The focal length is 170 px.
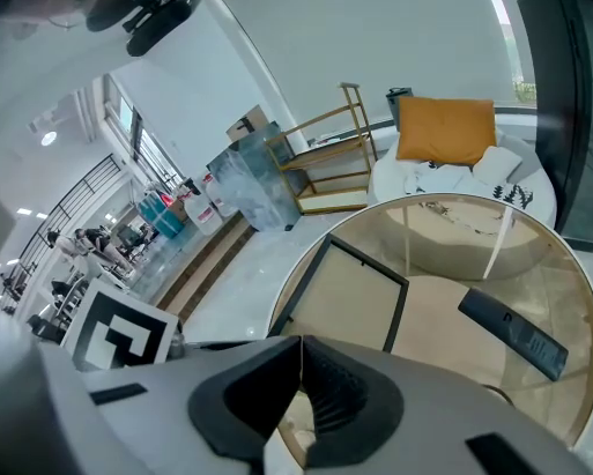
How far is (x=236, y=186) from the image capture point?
1397 millimetres

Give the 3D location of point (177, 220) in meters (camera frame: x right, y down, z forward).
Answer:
(-2.129, -0.335, 2.849)

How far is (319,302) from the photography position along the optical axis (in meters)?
0.209

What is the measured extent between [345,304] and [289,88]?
1.716 metres

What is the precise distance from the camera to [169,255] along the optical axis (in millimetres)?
2061

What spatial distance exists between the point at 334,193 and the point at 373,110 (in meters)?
0.738

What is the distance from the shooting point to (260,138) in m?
1.209

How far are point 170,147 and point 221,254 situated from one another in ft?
7.472

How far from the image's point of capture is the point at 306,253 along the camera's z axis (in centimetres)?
43.3

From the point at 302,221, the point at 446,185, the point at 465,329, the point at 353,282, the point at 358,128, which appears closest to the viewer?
the point at 353,282

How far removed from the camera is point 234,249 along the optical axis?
1.624 m

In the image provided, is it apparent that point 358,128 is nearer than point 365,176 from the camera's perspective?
Yes

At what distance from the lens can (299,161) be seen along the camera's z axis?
1.245 metres

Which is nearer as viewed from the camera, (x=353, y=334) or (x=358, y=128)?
(x=353, y=334)

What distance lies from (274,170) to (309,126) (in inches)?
25.10

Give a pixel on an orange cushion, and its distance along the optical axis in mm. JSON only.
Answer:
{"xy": [444, 131], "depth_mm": 642}

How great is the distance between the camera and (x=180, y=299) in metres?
1.354

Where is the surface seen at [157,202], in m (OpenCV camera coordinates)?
(-2.347, -0.617, 2.567)
